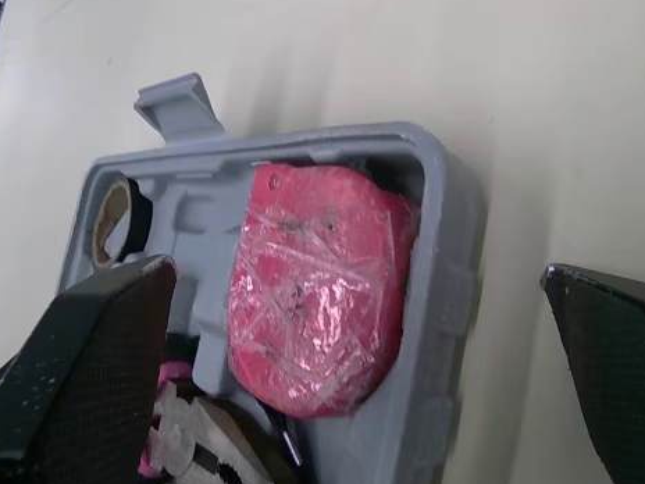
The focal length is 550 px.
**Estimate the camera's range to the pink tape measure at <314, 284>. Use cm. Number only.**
12.3

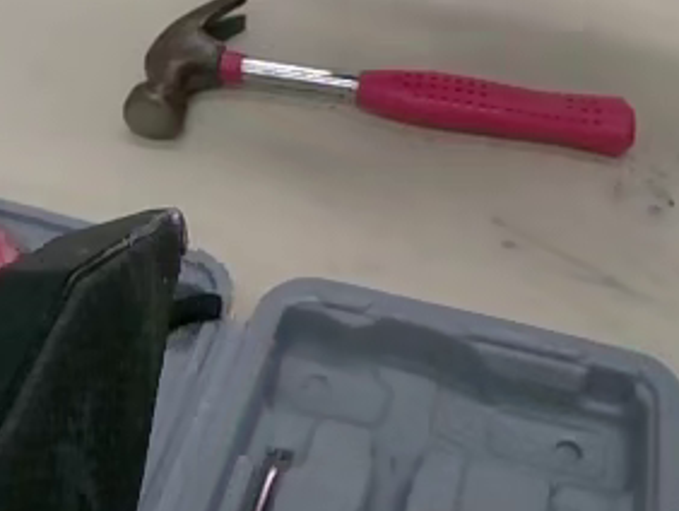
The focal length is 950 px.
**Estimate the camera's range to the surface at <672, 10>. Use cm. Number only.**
40.2

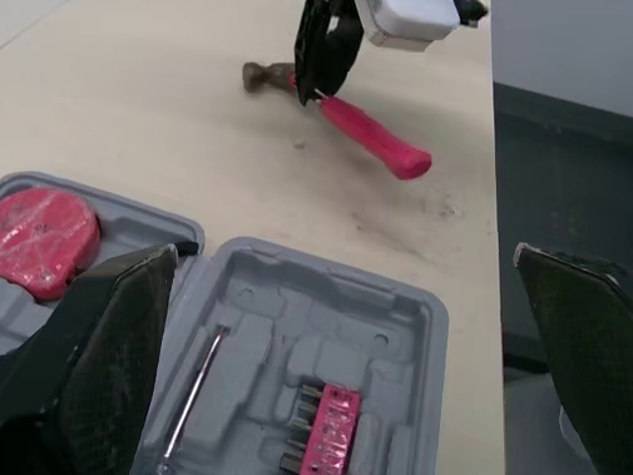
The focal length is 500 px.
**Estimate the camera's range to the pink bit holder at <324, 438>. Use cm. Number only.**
20.4

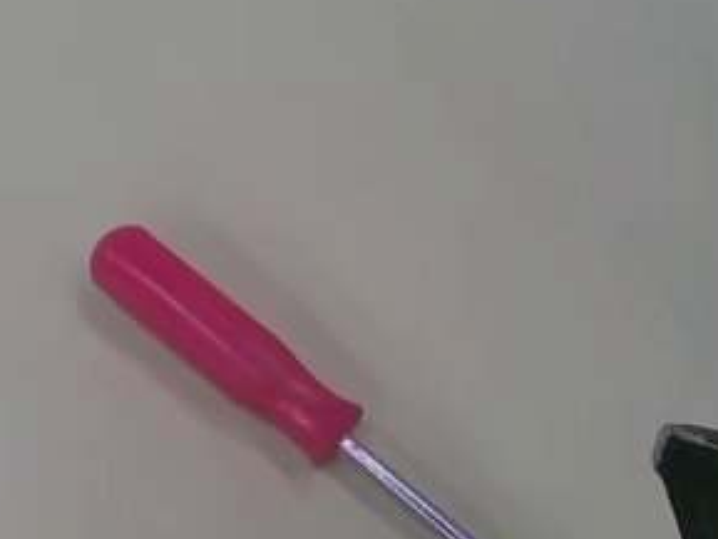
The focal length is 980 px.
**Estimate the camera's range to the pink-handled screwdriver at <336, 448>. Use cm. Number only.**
24.6

